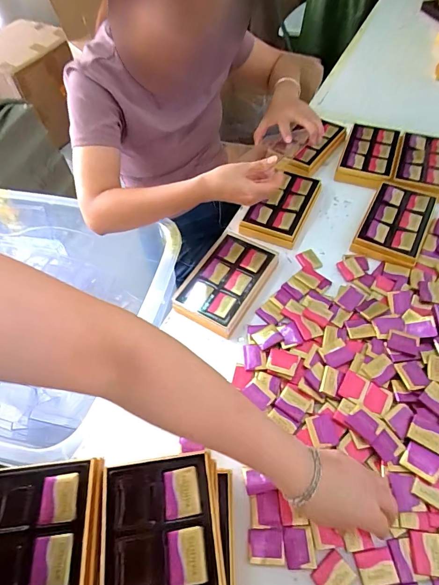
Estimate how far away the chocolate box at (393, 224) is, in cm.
62.5
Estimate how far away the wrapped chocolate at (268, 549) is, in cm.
39.6
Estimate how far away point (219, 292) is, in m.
0.563
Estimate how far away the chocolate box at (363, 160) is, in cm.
71.9
